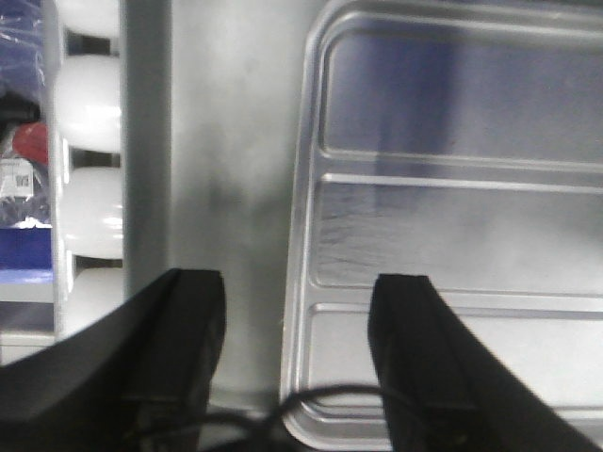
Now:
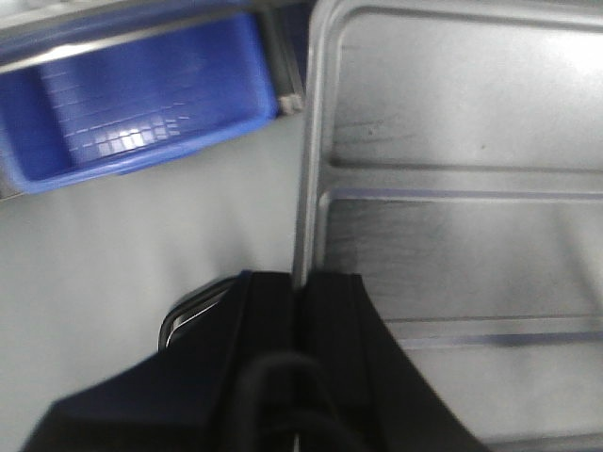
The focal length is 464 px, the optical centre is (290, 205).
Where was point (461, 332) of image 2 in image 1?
hidden
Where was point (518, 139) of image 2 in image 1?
[486, 168]
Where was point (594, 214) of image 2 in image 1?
[561, 233]
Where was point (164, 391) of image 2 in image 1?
on the gripper
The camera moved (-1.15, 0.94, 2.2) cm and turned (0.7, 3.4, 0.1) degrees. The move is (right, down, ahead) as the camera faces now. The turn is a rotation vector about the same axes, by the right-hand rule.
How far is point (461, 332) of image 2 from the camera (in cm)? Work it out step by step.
Same point in image 1: hidden, so can't triangulate
Estimated depth ≈ 15.1 cm
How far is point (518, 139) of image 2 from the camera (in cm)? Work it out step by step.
Same point in image 1: (486, 168)
Lens distortion: small
With the camera's turn undone = (486, 168) rotated by (-0.7, -3.4, -0.1) degrees = (454, 174)
Shift in x = 454 - 518 = -64 px
Pixels from centre = 454 - 290 = 164 px
Depth = (focal length * move right - pixels from centre * move ahead) / shift = (464 * (-1.15) - 164 * 2.2) / (-64) = (-533.6 - 360.8) / (-64) = -894.4 / (-64) = 14.0 cm
